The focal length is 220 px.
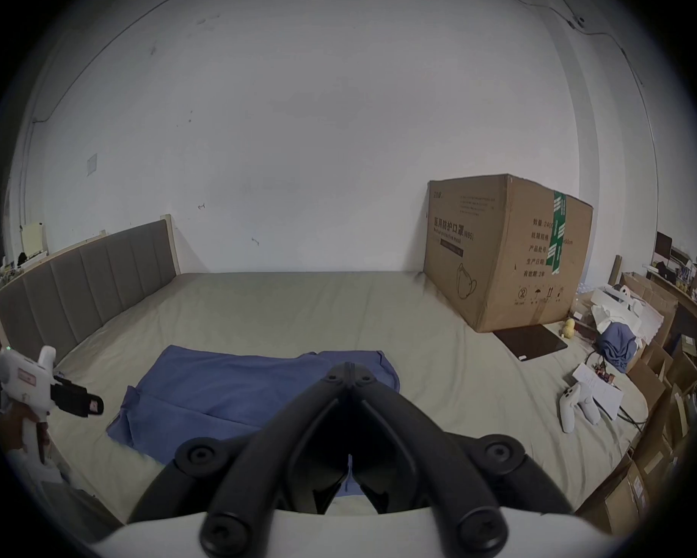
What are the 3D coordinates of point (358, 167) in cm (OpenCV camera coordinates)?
(4.8, -54.9, 97.0)

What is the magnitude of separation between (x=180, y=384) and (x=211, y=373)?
88 millimetres

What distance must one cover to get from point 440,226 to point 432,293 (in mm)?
309

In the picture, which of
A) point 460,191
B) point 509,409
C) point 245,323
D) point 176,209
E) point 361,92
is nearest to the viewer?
point 509,409

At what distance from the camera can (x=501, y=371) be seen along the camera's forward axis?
0.434m

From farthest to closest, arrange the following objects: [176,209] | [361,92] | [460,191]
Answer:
1. [176,209]
2. [361,92]
3. [460,191]

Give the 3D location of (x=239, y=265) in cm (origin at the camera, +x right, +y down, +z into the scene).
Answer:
(-62.3, -7.6, 113.2)

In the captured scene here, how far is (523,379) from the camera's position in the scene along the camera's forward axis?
0.391m

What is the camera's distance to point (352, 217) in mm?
1064

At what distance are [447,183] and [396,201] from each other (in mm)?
291

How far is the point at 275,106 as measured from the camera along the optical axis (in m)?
0.826

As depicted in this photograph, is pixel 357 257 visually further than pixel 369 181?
Yes

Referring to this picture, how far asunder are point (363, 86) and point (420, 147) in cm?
43.7

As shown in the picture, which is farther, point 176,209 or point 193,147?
point 176,209

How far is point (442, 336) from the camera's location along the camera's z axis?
1.961ft

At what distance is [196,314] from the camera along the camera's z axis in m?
0.676

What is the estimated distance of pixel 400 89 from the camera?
80.4 cm

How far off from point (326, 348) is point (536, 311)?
2.427ft

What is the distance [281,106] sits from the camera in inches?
32.62

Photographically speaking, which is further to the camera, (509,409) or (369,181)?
(369,181)

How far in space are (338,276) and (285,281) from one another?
260 millimetres

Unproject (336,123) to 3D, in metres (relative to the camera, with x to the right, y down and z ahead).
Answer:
(-0.056, -0.761, 0.880)

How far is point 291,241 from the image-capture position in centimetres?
109.8
